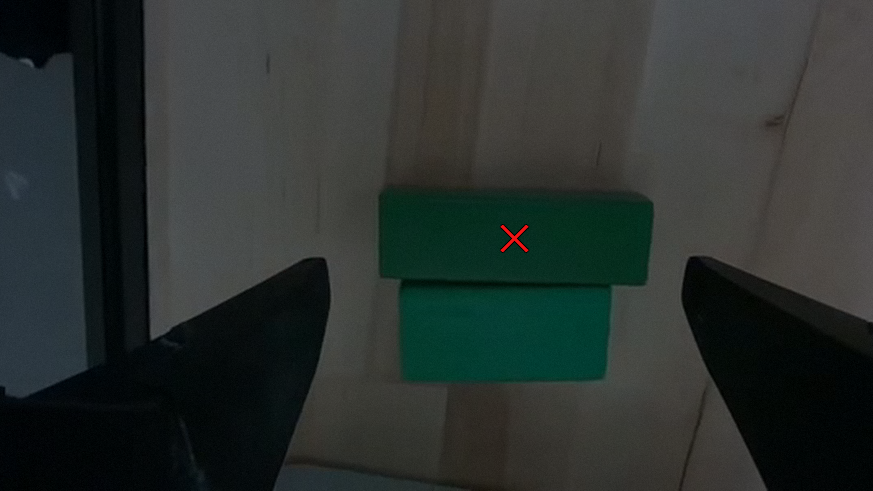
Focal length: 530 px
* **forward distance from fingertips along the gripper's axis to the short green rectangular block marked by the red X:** 3.6 cm
